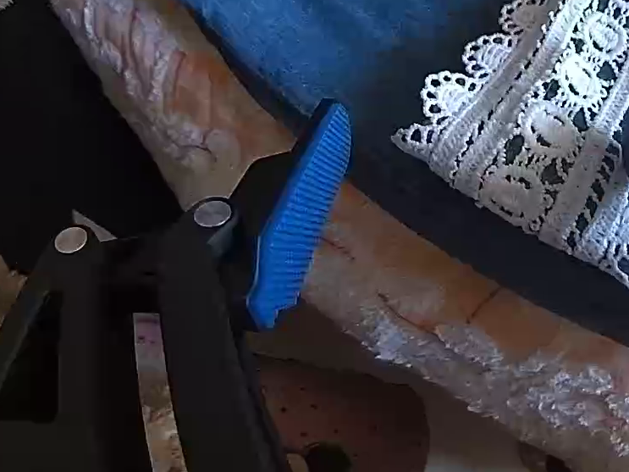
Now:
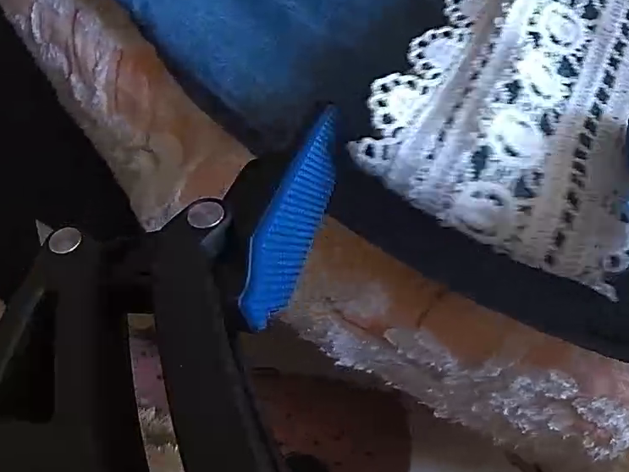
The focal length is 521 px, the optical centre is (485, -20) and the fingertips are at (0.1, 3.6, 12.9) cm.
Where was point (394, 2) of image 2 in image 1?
[458, 15]
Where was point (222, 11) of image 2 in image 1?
[292, 19]
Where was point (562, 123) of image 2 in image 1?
[597, 121]
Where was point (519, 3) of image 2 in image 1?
[564, 12]
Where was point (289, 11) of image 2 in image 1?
[359, 21]
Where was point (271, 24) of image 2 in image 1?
[342, 34]
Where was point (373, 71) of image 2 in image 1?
[428, 69]
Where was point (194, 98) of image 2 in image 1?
[260, 101]
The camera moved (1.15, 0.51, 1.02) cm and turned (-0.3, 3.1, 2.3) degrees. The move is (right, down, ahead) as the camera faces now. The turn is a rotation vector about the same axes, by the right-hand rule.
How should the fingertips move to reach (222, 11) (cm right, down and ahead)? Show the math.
In image 1: (292, 19)
Lens distortion: too large to triangulate
Depth ≈ 14.8 cm
Right of the camera ≈ -8.2 cm
Down from the camera ≈ 1.0 cm
Offset = (right, down, depth) - fingertips = (-8.2, 1.0, 14.8) - (0.1, 3.6, 12.9) = (-8.3, -2.6, 1.9) cm
Between the fingers? no
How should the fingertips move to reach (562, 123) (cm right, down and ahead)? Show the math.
In image 1: (597, 121)
Lens distortion: too large to triangulate
Depth ≈ 12.2 cm
Right of the camera ≈ 1.9 cm
Down from the camera ≈ 3.5 cm
Offset = (right, down, depth) - fingertips = (1.9, 3.5, 12.2) - (0.1, 3.6, 12.9) = (1.8, -0.1, -0.7) cm
Between the fingers? yes
